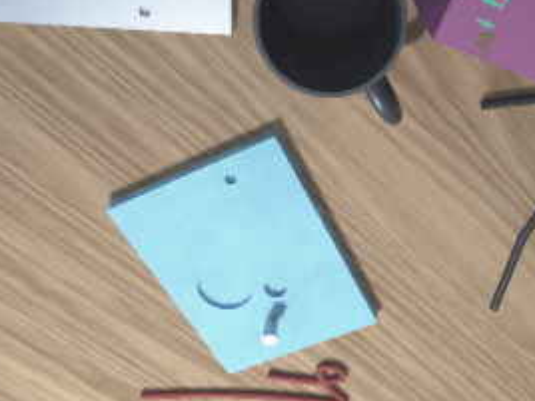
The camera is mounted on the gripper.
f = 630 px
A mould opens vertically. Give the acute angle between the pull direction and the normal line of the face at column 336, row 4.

0 degrees

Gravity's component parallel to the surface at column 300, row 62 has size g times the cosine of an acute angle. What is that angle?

2 degrees

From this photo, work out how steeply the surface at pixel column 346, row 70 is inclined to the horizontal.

88 degrees

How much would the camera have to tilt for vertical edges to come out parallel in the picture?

60 degrees

